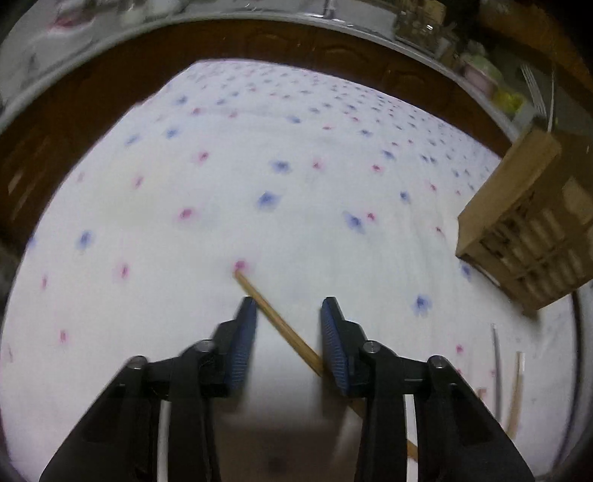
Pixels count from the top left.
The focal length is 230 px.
Range to the spot at pixel x=228, y=89? Report lengths in cm. Tell me briefly.
Maybe 24.1 cm.
Looking at this photo, what's the depth of the cloth-covered table @ x=186, y=193? Report lengths in cm. Tell me briefly.
The camera is 15.0 cm from the cloth-covered table @ x=186, y=193.
Where along the depth axis is the spot at pixel x=414, y=119, counting from the camera? Report lengths in cm. Tell me briefly.
About 29.9 cm from the camera.
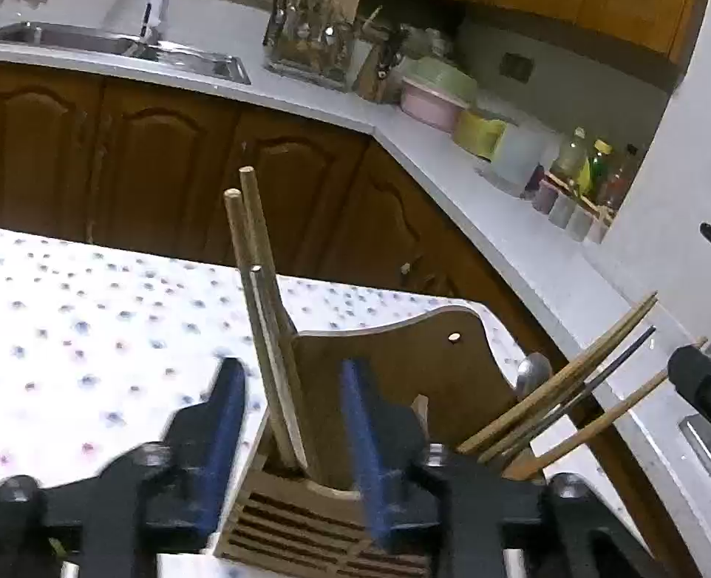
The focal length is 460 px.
Range to the utensil rack @ x=312, y=35? Report lengths in cm. Tell me briefly.
Maybe 129.5 cm.
Looking at this photo, what's the depth of the wooden utensil holder @ x=327, y=530? Report lengths in cm. Tell me briefly.
The camera is 20.8 cm from the wooden utensil holder @ x=327, y=530.
Where along the depth axis is the spot at pixel x=173, y=38, counting from the camera? Report lengths in cm. Tell me briefly.
About 130.7 cm from the camera.
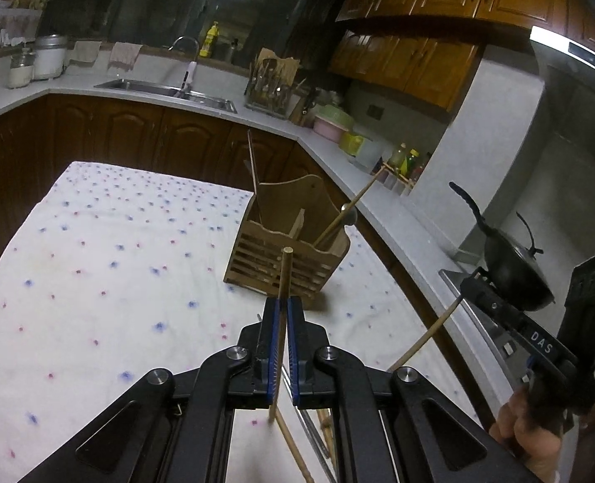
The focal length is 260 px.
Range to the white cloth @ x=105, y=257? Report lengths in cm. Tell me briefly.
Maybe 29.8 cm.
Looking at this photo, what's the depth of the spot at pixel x=166, y=106? Report lengths in cm. Tell me briefly.
The camera is 98.3 cm from the spot at pixel x=166, y=106.
Where along the depth axis is the slatted wooden holder @ x=259, y=241, counting from the camera? Report lengths in cm. Tell me briefly.
About 33.8 cm from the camera.
